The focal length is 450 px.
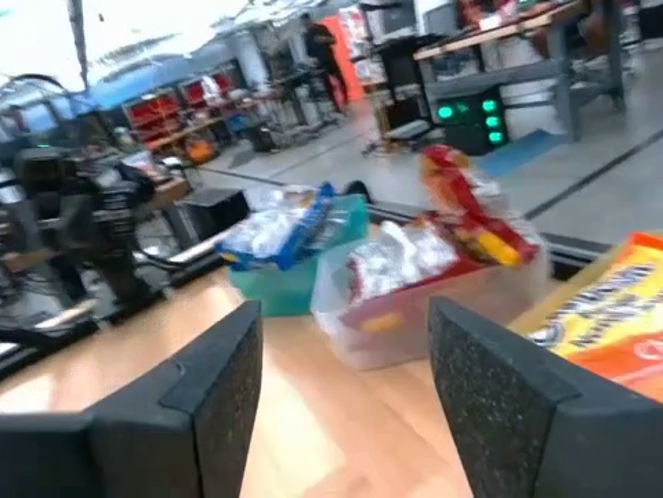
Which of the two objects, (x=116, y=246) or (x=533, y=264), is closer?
(x=533, y=264)

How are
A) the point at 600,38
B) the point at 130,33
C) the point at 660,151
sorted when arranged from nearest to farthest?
the point at 660,151 < the point at 600,38 < the point at 130,33

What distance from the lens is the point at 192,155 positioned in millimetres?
4329

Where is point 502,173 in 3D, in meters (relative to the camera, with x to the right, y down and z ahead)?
(1.022, -0.453, 2.753)

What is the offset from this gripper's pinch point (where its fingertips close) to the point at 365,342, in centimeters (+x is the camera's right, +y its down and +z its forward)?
(2.3, 5.8, 25.9)

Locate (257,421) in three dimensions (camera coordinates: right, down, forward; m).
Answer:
(-0.063, 0.145, 0.372)

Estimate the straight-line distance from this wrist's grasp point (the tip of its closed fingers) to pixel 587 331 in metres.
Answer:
0.179

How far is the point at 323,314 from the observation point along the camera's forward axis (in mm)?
367

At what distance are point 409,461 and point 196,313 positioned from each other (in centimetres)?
40.5

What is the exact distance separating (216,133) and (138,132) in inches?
28.55

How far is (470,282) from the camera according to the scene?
13.32 inches

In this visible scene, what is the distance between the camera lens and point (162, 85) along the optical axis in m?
4.082

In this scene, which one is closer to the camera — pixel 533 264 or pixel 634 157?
pixel 533 264

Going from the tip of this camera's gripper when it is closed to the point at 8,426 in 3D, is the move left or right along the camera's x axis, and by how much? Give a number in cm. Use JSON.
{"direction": "left", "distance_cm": 2.9}

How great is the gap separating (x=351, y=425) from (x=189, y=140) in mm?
4362

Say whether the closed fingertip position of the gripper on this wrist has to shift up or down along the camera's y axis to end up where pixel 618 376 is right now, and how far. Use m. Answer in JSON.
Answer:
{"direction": "down", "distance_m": 0.039}

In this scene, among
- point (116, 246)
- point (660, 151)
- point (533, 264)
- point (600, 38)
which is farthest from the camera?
point (600, 38)

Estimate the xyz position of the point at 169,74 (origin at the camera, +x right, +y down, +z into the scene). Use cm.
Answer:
(-152.0, -163.3, 407.8)

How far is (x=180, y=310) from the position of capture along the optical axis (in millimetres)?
640

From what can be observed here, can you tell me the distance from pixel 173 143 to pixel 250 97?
2.904ft

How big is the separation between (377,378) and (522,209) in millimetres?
2099

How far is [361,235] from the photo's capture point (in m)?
0.547

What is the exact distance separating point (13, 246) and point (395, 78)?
11.527ft

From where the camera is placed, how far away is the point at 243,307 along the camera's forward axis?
99 millimetres

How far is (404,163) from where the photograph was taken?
3314 mm

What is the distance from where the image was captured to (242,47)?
4.243 meters

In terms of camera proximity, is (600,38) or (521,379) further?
(600,38)
